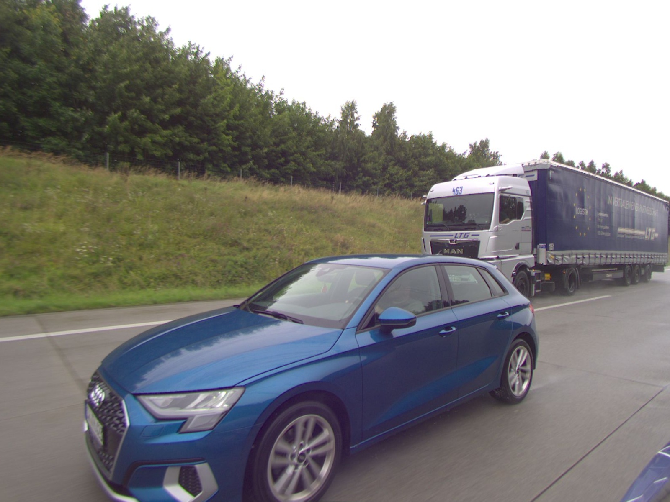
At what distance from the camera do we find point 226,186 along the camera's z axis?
86.9ft

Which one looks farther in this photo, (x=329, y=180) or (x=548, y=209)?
(x=329, y=180)

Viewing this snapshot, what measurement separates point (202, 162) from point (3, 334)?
1300 inches

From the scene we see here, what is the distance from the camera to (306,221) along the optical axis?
25.0 meters

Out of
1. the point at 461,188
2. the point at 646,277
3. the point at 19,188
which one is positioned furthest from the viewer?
the point at 646,277

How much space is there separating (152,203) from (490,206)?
15.2m

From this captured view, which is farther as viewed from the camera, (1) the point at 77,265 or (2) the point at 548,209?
(1) the point at 77,265

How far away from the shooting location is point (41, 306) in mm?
9516

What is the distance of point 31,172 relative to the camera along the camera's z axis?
18.9 m

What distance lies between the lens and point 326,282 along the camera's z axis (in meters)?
4.32

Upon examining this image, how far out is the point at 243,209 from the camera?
22898mm

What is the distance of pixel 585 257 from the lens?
13.9 meters

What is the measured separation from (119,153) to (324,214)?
2026 cm

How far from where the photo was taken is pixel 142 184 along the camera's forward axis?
22.2 m

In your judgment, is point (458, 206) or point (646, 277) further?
point (646, 277)

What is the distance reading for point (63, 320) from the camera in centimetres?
838

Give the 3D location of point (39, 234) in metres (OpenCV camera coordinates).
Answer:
(-10.17, -0.57, 14.38)

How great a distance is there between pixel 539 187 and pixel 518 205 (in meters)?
1.72

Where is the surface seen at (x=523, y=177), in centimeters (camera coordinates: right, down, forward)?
(530, -200, 1162)

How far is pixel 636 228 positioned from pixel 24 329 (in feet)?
69.6

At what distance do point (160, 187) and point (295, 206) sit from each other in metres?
8.09

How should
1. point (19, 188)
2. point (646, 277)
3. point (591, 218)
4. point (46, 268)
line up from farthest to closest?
point (646, 277)
point (19, 188)
point (591, 218)
point (46, 268)

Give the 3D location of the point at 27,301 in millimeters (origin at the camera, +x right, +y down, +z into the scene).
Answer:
(-8395, 1326, 11416)
